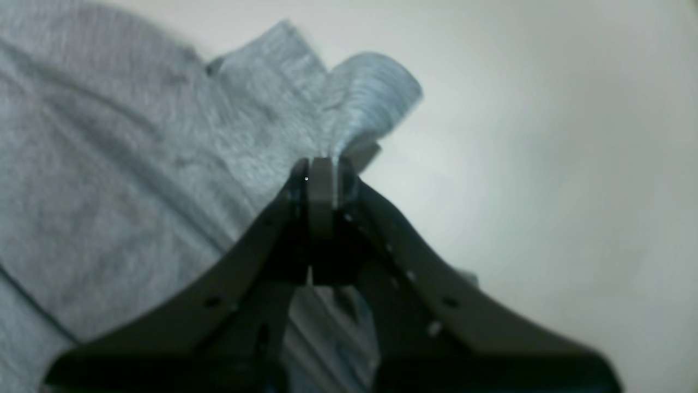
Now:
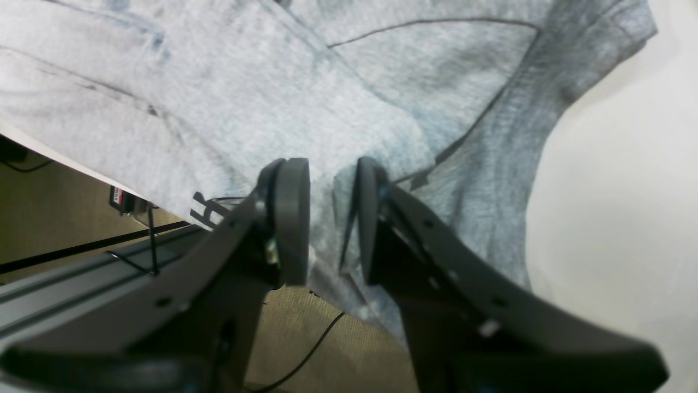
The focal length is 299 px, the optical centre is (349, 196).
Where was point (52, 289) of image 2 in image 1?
out of view
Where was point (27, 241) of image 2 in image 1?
out of view
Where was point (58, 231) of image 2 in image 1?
out of view
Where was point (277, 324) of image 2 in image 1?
out of view
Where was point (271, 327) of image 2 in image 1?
out of view
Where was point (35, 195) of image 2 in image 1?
out of view
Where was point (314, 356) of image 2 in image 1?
out of view
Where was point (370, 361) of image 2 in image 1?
out of view
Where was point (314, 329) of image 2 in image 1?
out of view
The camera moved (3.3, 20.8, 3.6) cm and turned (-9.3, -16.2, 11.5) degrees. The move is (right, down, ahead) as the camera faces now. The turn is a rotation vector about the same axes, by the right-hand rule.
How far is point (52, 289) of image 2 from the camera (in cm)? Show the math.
Same point in image 1: out of view, so can't triangulate
Depth by eye ≈ 20.4 cm
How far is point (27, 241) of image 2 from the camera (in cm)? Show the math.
Same point in image 1: out of view, so can't triangulate
Depth by eye ≈ 158.1 cm
